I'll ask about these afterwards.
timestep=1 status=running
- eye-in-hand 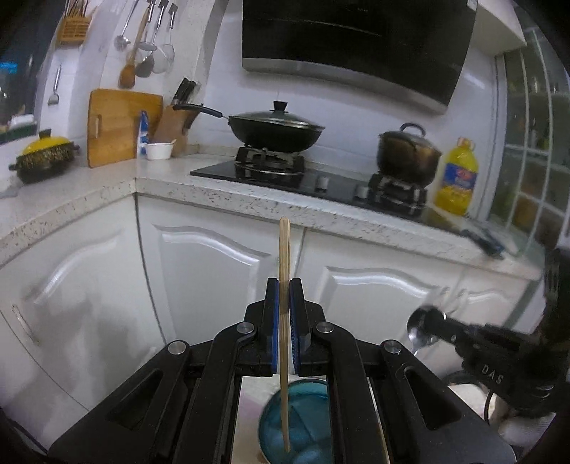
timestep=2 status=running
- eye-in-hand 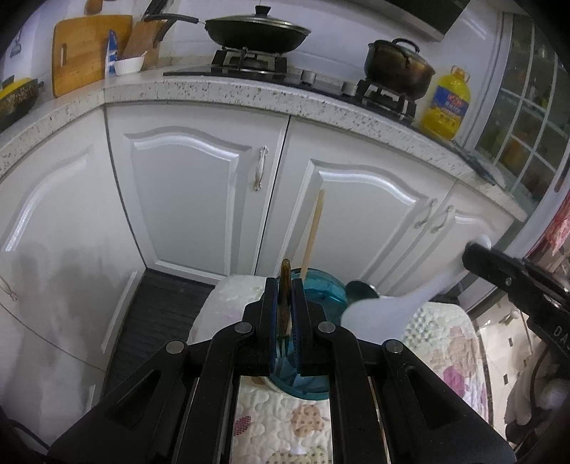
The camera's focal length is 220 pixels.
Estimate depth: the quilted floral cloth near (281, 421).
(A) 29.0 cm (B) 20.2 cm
B
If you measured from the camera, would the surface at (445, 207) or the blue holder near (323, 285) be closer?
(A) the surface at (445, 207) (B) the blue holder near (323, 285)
B
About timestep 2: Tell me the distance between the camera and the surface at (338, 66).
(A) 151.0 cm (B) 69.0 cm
B
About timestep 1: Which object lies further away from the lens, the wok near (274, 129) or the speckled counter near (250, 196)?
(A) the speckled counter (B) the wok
B
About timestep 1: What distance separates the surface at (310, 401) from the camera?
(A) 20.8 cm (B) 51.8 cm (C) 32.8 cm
A
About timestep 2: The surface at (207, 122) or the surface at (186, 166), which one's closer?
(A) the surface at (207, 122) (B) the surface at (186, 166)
A
